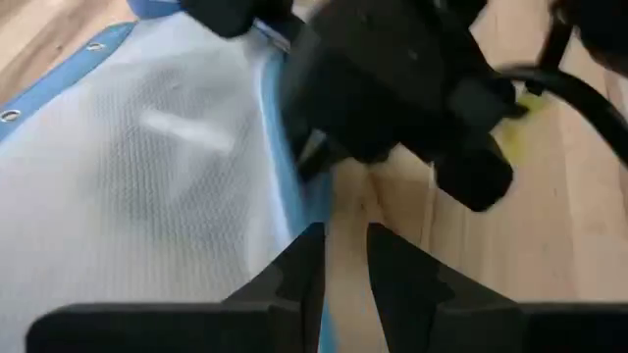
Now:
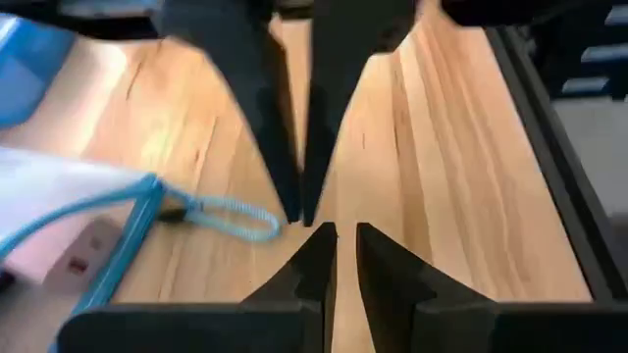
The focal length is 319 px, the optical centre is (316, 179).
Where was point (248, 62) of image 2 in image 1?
moved
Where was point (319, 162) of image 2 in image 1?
moved
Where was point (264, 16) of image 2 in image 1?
moved
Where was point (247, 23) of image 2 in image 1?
moved
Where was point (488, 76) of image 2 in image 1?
out of view
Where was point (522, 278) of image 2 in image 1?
out of view
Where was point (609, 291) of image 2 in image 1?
out of view
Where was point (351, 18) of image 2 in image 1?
moved
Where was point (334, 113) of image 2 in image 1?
moved
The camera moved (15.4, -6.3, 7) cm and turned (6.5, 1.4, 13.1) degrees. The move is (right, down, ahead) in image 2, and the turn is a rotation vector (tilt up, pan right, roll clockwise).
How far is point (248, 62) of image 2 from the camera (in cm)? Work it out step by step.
Same point in image 1: it moved, so can't triangulate
Estimated depth ~ 9.6 cm
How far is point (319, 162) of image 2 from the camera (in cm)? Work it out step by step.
Same point in image 1: it moved, so can't triangulate
Estimated depth ~ 11.0 cm
